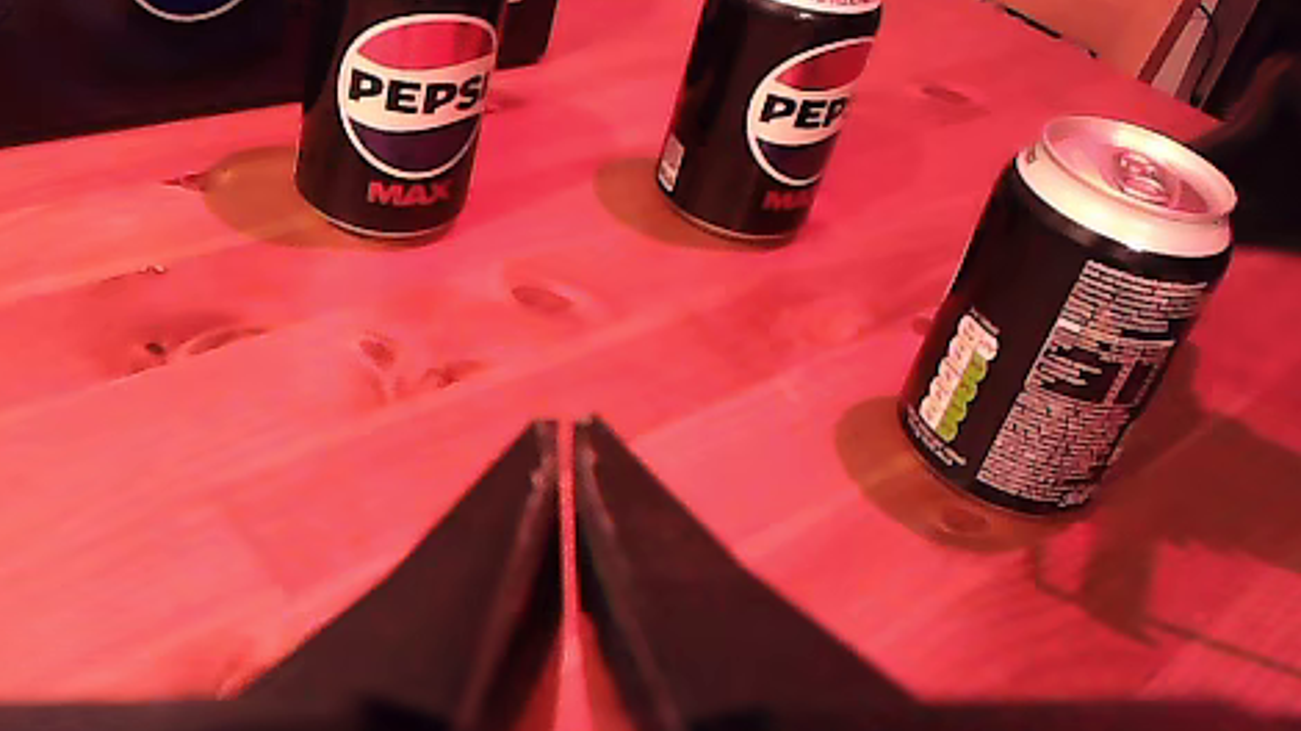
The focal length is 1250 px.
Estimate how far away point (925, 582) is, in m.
0.365
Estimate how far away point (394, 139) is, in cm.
42.9
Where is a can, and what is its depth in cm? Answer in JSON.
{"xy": [1097, 253], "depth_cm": 34.0}
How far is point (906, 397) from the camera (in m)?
0.412
